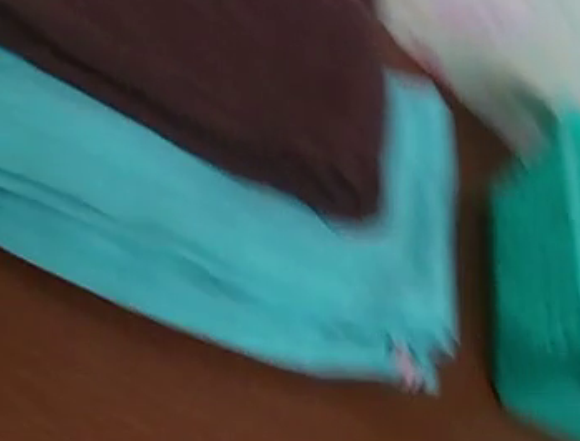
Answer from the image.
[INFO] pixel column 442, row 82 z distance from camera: 608 mm
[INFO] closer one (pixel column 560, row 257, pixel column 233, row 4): pixel column 233, row 4
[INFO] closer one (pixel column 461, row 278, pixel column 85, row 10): pixel column 85, row 10
